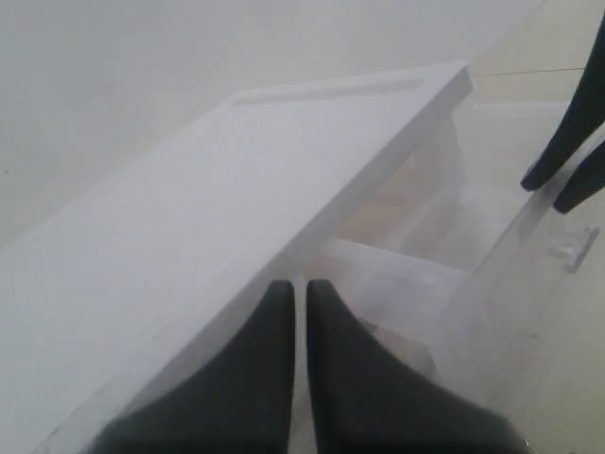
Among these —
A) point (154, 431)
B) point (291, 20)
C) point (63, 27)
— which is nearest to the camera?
point (154, 431)

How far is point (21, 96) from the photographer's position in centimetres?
39.8

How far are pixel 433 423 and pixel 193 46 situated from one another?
0.483 meters

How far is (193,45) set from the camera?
482mm

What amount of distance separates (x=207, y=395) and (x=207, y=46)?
475 millimetres

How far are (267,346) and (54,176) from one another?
1.338 feet

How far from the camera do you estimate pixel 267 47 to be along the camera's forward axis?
539mm

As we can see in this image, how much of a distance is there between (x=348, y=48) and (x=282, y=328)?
22.94 inches

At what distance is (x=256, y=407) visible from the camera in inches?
2.39

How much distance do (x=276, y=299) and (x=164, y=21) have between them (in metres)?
0.427

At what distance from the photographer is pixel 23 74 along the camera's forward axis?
396mm

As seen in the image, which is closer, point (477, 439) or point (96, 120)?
point (477, 439)

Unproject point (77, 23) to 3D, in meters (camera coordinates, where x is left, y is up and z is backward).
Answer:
(0.197, 0.162, -0.416)

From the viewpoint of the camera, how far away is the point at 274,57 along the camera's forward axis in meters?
0.549

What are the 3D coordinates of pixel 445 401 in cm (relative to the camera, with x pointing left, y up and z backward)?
(-2.0, -2.7, -6.4)

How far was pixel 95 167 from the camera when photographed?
446mm

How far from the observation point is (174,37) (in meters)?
0.469

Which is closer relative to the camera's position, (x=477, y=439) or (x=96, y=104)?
(x=477, y=439)

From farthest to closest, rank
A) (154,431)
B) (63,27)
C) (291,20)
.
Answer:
(291,20), (63,27), (154,431)

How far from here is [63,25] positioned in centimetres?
40.9

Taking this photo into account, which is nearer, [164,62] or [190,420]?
[190,420]

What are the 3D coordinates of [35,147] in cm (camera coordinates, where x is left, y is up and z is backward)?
(23.2, 5.2, -41.2)

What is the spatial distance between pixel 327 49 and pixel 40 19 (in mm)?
328
